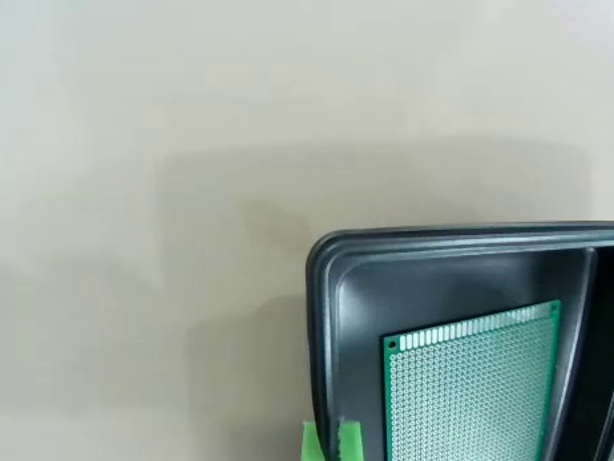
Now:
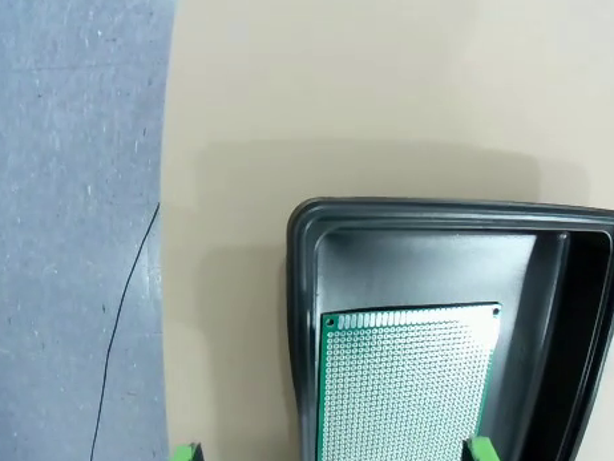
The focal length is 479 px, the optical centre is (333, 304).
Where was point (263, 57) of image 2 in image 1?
out of view
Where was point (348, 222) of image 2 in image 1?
moved
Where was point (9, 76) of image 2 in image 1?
out of view
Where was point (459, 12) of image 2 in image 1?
out of view
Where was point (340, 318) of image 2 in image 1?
moved
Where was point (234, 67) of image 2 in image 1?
out of view
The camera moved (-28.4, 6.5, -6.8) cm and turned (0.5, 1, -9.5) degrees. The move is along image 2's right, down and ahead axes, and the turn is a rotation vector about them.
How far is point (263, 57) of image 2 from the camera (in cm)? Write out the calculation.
Match in image 1: out of view, so can't triangulate
Depth by eye: about 14.1 cm
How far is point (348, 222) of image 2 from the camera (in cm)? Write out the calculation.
Match in image 1: it moved, so can't triangulate
Depth by eye: about 13.8 cm
